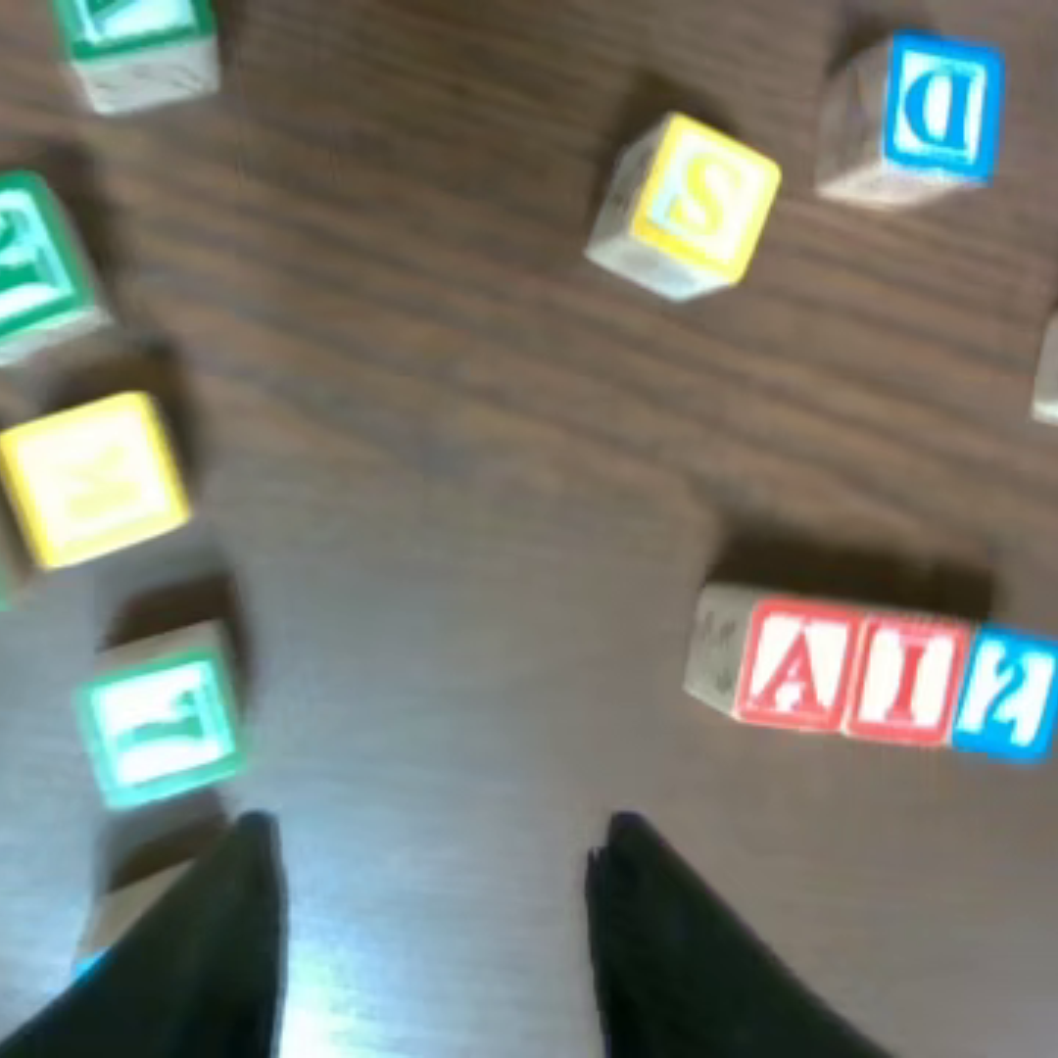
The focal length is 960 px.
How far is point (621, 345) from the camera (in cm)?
24.8
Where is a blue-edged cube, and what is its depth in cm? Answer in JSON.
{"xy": [909, 136], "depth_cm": 22.6}
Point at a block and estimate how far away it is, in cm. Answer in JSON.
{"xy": [695, 186], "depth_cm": 21.7}
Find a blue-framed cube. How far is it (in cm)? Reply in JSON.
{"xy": [1006, 718], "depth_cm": 24.3}
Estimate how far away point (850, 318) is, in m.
0.259
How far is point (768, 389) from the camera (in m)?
0.256
